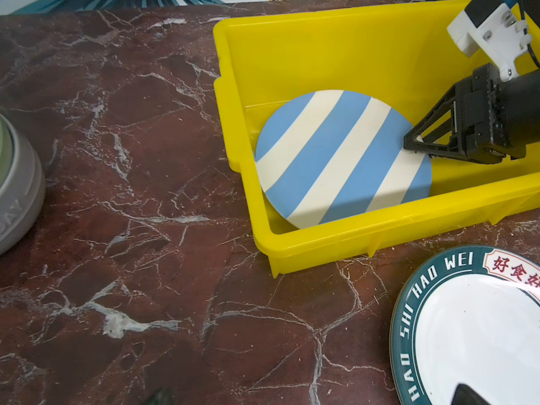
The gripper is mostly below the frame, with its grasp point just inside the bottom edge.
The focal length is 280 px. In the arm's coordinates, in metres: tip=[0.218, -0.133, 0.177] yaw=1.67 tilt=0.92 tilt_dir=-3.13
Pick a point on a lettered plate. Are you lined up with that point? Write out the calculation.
Lettered plate: pixel (493, 328)
Spot straight below the gripper: (287, 391)
Gap right in the image: about 0.202 m
Gap up in the image: about 0.050 m
Image right, in the arm's axes = (cos(yaw), sin(yaw)) = (cos(1.67), sin(1.67)) = (-0.099, 0.995)
Image up, in the arm's axes = (-sin(yaw), cos(yaw)) = (-0.995, -0.099)
Move = gap right * image right + gap up * image up = 0.202 * (-0.099, 0.995) + 0.050 * (-0.995, -0.099) = (-0.070, 0.196) m
New position = tip + move = (0.218, -0.133) + (-0.070, 0.196) = (0.148, 0.063) m
Distance to move = sqrt((-0.070)^2 + 0.196^2) = 0.208 m
Lined up (within 0.02 m)? 0.208 >= 0.02, so no
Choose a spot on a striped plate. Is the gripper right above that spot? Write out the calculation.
Striped plate: pixel (336, 169)
Spot straight below the gripper: (287, 391)
Gap right in the image: about 0.048 m
Gap up in the image: about 0.211 m
Image right, in the arm's axes = (cos(yaw), sin(yaw)) = (cos(1.67), sin(1.67)) = (-0.099, 0.995)
Image up, in the arm's axes = (-sin(yaw), cos(yaw)) = (-0.995, -0.099)
Move = gap right * image right + gap up * image up = 0.048 * (-0.099, 0.995) + 0.211 * (-0.995, -0.099) = (-0.215, 0.027) m
New position = tip + move = (0.218, -0.133) + (-0.215, 0.027) = (0.003, -0.106) m
Distance to move = sqrt((-0.215)^2 + 0.027^2) = 0.217 m
Lined up (within 0.02 m)? 0.217 >= 0.02, so no
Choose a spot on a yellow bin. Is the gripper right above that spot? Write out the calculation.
Yellow bin: pixel (384, 52)
Spot straight below the gripper: (287, 391)
Gap right in the image: about 0.108 m
Gap up in the image: about 0.354 m
Image right, in the arm's axes = (cos(yaw), sin(yaw)) = (cos(1.67), sin(1.67)) = (-0.099, 0.995)
Image up, in the arm's axes = (-sin(yaw), cos(yaw)) = (-0.995, -0.099)
Move = gap right * image right + gap up * image up = 0.108 * (-0.099, 0.995) + 0.354 * (-0.995, -0.099) = (-0.363, 0.072) m
New position = tip + move = (0.218, -0.133) + (-0.363, 0.072) = (-0.145, -0.061) m
Distance to move = sqrt((-0.363)^2 + 0.072^2) = 0.370 m
Lined up (within 0.02 m)? 0.370 >= 0.02, so no
